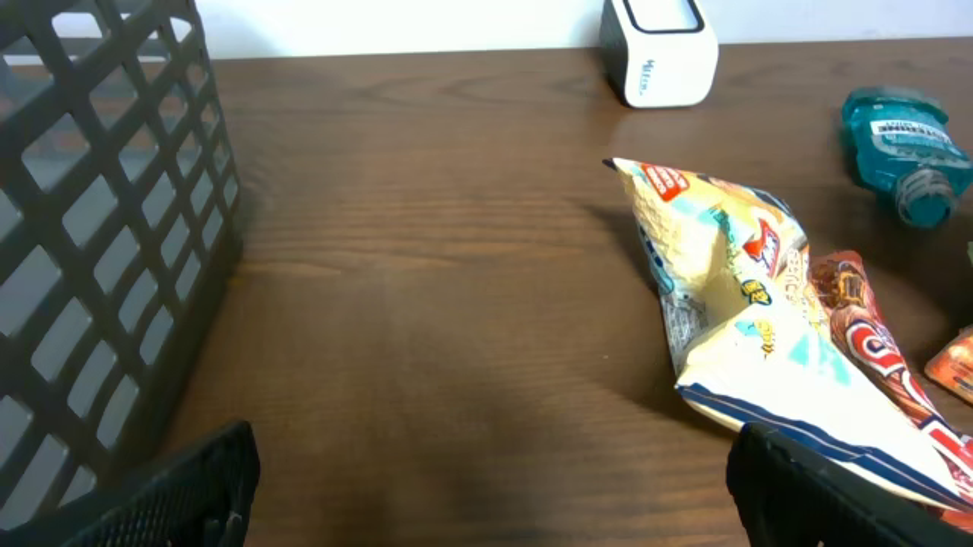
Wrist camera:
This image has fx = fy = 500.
Is the grey basket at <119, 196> higher or lower than the gripper's aim point in the wrist camera, and by what distance in centimeters? Leave out the unit. Use signs: + is down.

-1.9

The snack bag at <765, 371>: nearer than 30 centimetres to the end effector's fingertips?

yes

Tell me whether the jaws would still fall short of the grey basket once pushed 8 centimetres along their axis.

yes

How far should the hand move laterally to line up with the grey basket in centimeters? Leave out the unit. Positive means left.

13.4

